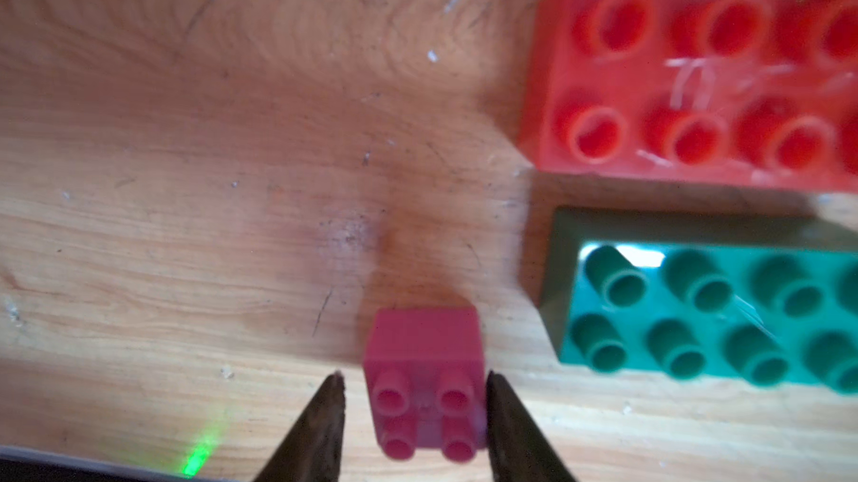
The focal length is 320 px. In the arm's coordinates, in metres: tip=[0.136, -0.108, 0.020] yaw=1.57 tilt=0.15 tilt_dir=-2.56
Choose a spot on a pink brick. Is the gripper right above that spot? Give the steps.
Pink brick: pixel (424, 352)
Spot straight below the gripper: (408, 389)
Error right in the image ~ 0.005 m
Error up in the image ~ 0.019 m
Image right, in the arm's axes = (cos(yaw), sin(yaw)) = (cos(1.57), sin(1.57)) = (0.001, 1.000)
Image up, in the arm's axes = (-sin(yaw), cos(yaw)) = (-1.000, 0.001)
Move = error right * image right + error up * image up = 0.005 * (0.001, 1.000) + 0.019 * (-1.000, 0.001) = (-0.019, 0.005) m
Target = tip + move = (0.136, -0.108) + (-0.019, 0.005) = (0.117, -0.103) m
Length of the move = sqrt((-0.019)**2 + 0.005**2) = 0.01965 m
Lined up (within 0.02 m)? 0.01965 < 0.02, so yes
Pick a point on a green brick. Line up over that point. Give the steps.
Green brick: pixel (706, 308)
Spot straight below the gripper: (408, 389)
Error right in the image ~ 0.065 m
Error up in the image ~ 0.038 m
Image right, in the arm's axes = (cos(yaw), sin(yaw)) = (cos(1.57), sin(1.57)) = (0.001, 1.000)
Image up, in the arm's axes = (-sin(yaw), cos(yaw)) = (-1.000, 0.001)
Move = error right * image right + error up * image up = 0.065 * (0.001, 1.000) + 0.038 * (-1.000, 0.001) = (-0.038, 0.065) m
Target = tip + move = (0.136, -0.108) + (-0.038, 0.065) = (0.098, -0.043) m
Length of the move = sqrt((-0.038)**2 + 0.065**2) = 0.075 m
Lined up before the move (within 0.02 m)? 0.075 >= 0.02, so no
